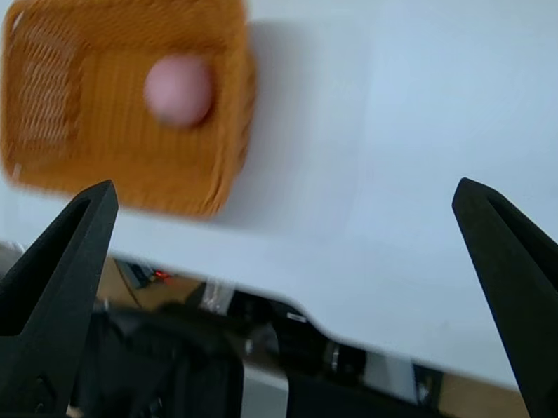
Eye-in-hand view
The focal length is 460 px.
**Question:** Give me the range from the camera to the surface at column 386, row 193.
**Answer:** Approx. 18.1 inches

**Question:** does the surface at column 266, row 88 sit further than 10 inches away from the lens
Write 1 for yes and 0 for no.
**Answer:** 1

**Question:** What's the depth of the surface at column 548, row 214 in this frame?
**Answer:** Approx. 16.9 inches

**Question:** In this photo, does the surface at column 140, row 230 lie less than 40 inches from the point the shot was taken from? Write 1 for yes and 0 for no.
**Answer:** 1

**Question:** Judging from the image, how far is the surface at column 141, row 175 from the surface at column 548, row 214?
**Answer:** Approx. 15.3 inches

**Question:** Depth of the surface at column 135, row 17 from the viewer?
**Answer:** Approx. 17.1 inches

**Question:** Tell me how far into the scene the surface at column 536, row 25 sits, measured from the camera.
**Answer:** Approx. 16.3 inches

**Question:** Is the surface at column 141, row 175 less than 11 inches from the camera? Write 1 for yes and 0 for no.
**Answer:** 0

